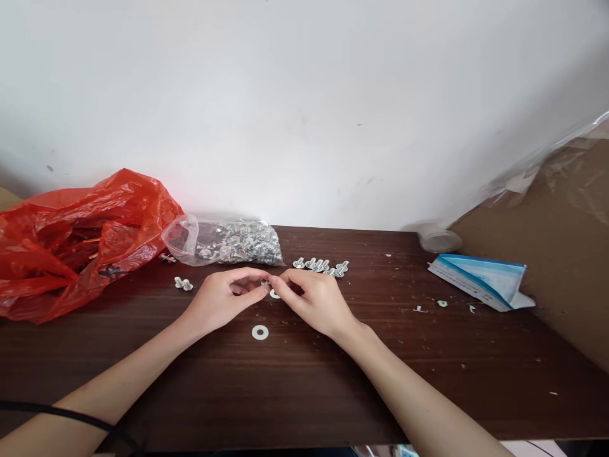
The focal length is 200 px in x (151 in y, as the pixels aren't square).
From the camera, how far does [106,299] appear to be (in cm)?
23.2

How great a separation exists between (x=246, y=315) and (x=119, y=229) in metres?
0.26

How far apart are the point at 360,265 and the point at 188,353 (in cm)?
32.6

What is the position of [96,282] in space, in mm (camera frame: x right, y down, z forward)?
(-269, 94, 212)

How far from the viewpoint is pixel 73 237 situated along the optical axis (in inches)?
11.57

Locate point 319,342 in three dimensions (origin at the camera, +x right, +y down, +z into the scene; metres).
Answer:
(0.017, 0.192, 0.267)

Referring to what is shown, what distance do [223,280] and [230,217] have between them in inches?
8.60

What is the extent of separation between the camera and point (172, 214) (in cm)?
31.6

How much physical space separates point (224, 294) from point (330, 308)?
4.68 inches

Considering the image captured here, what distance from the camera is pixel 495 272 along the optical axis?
409mm

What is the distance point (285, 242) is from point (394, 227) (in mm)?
272

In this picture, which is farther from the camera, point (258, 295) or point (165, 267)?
point (165, 267)

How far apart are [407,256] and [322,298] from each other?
1.020ft

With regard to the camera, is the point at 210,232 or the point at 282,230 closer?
the point at 210,232

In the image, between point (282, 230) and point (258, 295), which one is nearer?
point (258, 295)

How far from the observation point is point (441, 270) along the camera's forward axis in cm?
43.7

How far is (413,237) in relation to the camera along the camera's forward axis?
559 millimetres

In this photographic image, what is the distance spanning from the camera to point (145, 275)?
10.94 inches

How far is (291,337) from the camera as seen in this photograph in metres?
0.26

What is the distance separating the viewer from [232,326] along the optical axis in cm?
25.1

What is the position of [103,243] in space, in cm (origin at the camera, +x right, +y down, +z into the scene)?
(-29.3, 2.9, 24.3)
